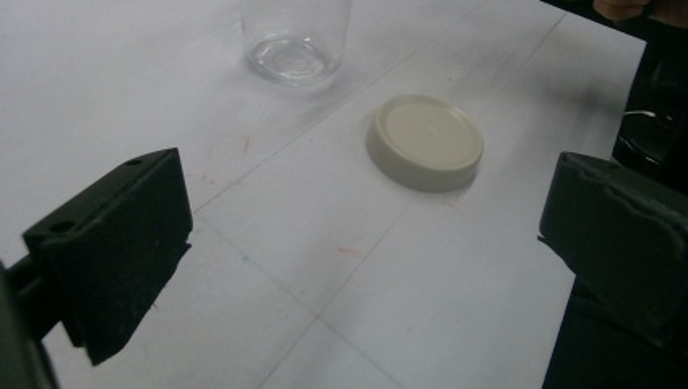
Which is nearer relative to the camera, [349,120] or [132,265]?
[132,265]

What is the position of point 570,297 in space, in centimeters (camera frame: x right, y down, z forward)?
(13.5, 6.1, 20.8)

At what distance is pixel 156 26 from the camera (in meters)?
0.312

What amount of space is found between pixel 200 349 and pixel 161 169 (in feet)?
0.385

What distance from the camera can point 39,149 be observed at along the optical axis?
0.212m

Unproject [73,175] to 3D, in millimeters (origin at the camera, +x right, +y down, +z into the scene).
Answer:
(-158, -11, 205)

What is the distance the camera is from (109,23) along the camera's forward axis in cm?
30.6

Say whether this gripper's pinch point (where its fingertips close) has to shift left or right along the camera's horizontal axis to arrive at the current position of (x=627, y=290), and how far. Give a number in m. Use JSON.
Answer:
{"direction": "right", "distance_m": 0.050}

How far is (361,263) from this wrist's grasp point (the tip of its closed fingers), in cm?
10.3

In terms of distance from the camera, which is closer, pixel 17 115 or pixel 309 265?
pixel 309 265

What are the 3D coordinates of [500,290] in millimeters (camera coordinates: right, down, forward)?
(91, 56, 204)

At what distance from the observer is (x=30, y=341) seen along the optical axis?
45 mm

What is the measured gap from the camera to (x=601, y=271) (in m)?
0.072

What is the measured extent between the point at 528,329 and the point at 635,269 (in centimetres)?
14.8

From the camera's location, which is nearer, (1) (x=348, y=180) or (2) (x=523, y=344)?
(2) (x=523, y=344)

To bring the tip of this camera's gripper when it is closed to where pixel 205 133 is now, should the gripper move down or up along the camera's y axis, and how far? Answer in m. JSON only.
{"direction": "up", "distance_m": 0.038}

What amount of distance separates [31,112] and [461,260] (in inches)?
11.49

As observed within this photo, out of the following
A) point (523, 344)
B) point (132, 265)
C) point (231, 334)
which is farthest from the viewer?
point (523, 344)

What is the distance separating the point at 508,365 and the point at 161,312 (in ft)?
0.572

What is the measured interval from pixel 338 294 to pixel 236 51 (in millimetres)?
237

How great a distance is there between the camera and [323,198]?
22.5 centimetres

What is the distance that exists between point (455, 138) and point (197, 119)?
0.605 feet

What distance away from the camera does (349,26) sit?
367 millimetres

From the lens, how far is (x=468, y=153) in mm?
245

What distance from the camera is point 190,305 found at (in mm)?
171

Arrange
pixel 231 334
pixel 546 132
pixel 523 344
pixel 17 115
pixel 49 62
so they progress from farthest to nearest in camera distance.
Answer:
pixel 546 132
pixel 49 62
pixel 17 115
pixel 523 344
pixel 231 334

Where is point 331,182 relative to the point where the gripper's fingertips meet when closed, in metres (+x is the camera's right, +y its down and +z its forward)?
(-0.013, -0.004, 0.126)
